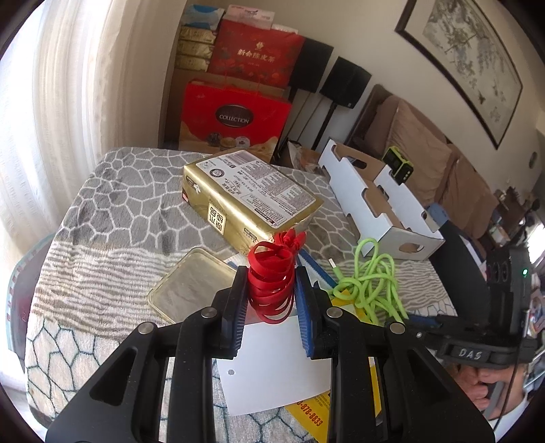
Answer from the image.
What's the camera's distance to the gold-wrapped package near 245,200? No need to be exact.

Estimated at 0.20 m.

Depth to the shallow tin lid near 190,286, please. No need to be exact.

Close to 0.17 m.

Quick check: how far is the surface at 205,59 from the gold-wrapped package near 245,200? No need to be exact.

I get 0.62 m.

